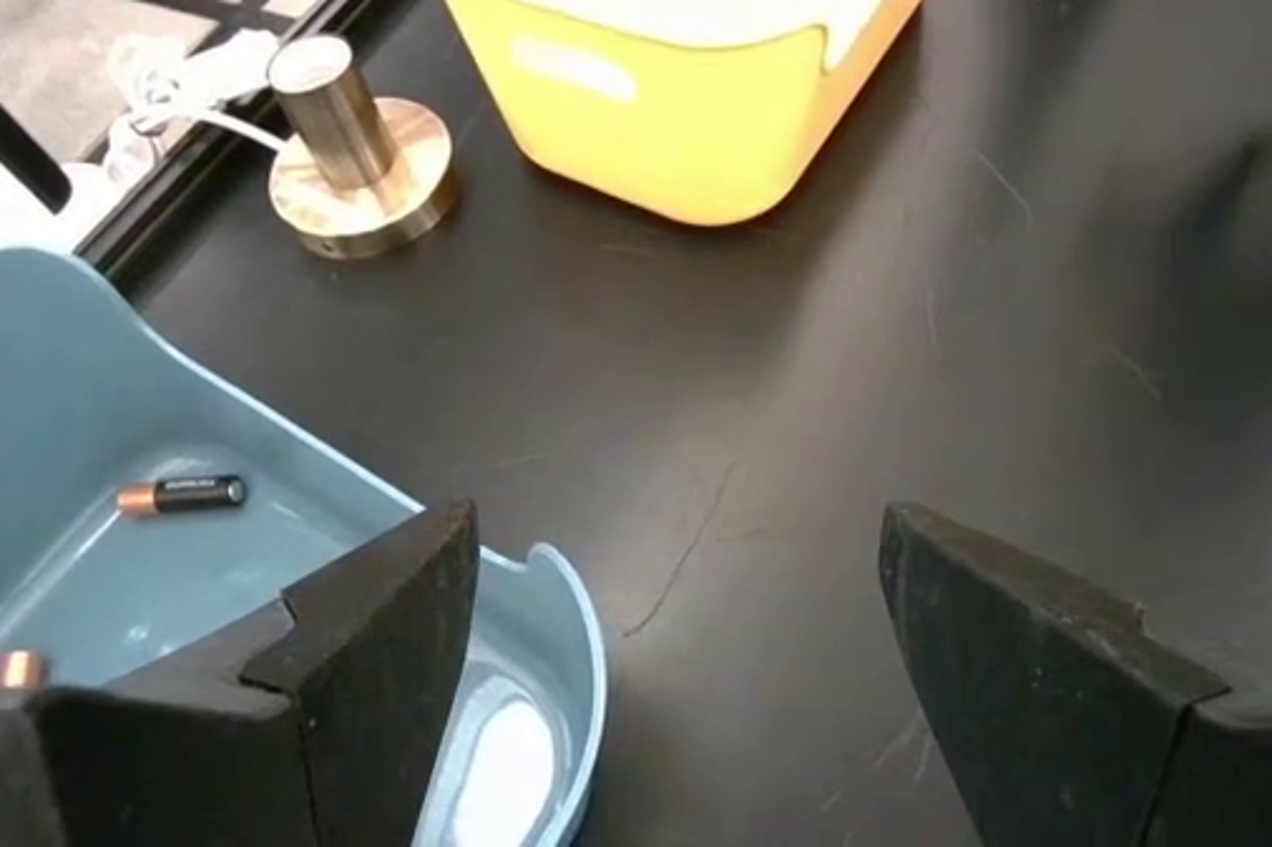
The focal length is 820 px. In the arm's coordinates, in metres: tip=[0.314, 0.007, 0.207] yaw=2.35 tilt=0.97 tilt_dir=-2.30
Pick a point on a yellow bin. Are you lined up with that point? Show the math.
Yellow bin: pixel (674, 69)
Spot straight below the gripper: (695, 813)
Gap right in the image ≈ 0.008 m, ignoring height (the point only appears left of the landing spot because of the viewpoint)
Gap up in the image ≈ 0.260 m
Image right, in the arm's axes = (cos(yaw), sin(yaw)) = (cos(2.35), sin(2.35)) = (-0.703, 0.711)
Image up, in the arm's axes = (-sin(yaw), cos(yaw)) = (-0.711, -0.703)
Move = gap right × image right + gap up × image up = 0.008 × (-0.703, 0.711) + 0.260 × (-0.711, -0.703) = (-0.190, -0.177) m
Target = tip + move = (0.314, 0.007) + (-0.190, -0.177) = (0.124, -0.170) m
Length of the move = √((-0.190)² + (-0.177)²) = 0.260 m
Lined up (within 0.02 m)? 0.260 ≥ 0.02, so no
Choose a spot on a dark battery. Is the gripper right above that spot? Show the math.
Dark battery: pixel (192, 493)
Spot straight below the gripper: (695, 813)
Gap right in the image ≈ -0.211 m
Gap up in the image ≈ 0.125 m
Image right, in the arm's axes = (cos(yaw), sin(yaw)) = (cos(2.35), sin(2.35)) = (-0.703, 0.711)
Image up, in the arm's axes = (-sin(yaw), cos(yaw)) = (-0.711, -0.703)
Move = gap right × image right + gap up × image up = -0.211 × (-0.703, 0.711) + 0.125 × (-0.711, -0.703) = (0.059, -0.238) m
Target = tip + move = (0.314, 0.007) + (0.059, -0.238) = (0.373, -0.231) m
Length of the move = √(0.059² + (-0.238)²) = 0.245 m
Lined up (within 0.02 m)? 0.245 ≥ 0.02, so no
